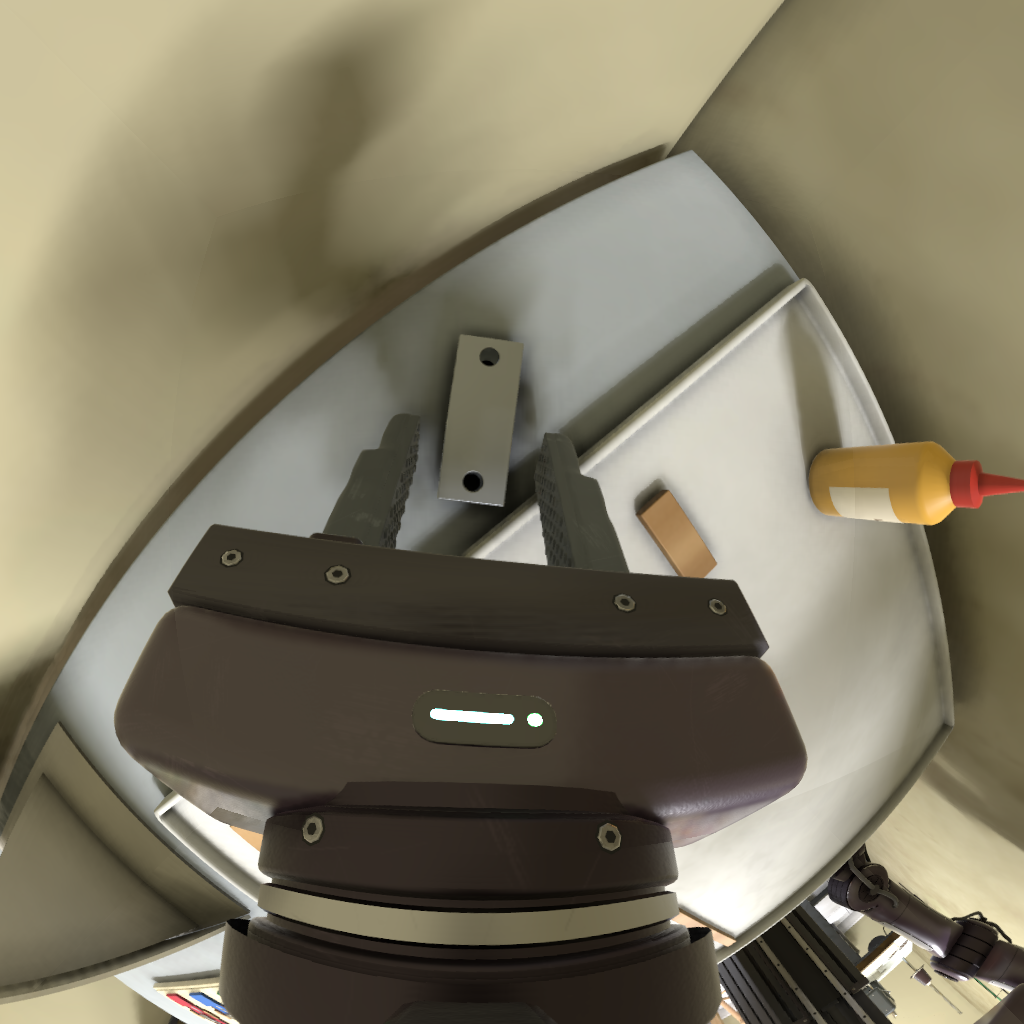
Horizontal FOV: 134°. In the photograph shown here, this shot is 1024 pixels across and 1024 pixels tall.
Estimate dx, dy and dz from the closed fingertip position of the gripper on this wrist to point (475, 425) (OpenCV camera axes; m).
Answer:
(-0.002, -0.009, 0.004)

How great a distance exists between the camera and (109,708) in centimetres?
16.3

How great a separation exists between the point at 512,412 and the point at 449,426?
0.025m

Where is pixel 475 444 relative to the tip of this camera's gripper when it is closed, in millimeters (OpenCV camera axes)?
(-2, -1, 4)

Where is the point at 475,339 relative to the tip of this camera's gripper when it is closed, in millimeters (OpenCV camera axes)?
(-2, -44, 2)

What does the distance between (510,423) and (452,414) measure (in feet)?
0.075

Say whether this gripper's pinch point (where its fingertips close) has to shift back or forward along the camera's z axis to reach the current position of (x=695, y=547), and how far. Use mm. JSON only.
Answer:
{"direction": "forward", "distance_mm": 25}

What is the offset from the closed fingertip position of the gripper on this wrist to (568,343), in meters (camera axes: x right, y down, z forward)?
(0.038, -0.052, 0.025)

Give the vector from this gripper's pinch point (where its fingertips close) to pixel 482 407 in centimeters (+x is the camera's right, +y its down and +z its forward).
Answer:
(0.1, -1.6, 0.4)

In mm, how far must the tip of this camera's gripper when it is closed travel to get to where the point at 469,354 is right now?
38

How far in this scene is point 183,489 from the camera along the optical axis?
200 mm

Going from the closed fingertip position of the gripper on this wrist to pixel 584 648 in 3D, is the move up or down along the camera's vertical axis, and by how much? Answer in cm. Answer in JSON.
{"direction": "down", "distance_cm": 4.6}

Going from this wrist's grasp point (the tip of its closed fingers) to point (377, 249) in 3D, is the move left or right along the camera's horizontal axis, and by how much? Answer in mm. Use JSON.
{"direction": "left", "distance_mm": 45}

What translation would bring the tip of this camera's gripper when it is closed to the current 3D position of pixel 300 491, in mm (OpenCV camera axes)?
(-80, 16, 13)

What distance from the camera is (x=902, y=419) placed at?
0.708ft

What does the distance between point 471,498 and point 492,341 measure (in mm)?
63

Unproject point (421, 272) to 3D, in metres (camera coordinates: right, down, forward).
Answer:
(-0.048, -0.126, 0.203)

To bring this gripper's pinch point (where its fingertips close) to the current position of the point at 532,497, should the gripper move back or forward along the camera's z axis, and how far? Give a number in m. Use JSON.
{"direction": "forward", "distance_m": 0.019}

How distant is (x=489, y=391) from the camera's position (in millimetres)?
165

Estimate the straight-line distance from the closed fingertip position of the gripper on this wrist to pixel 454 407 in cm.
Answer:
1.9
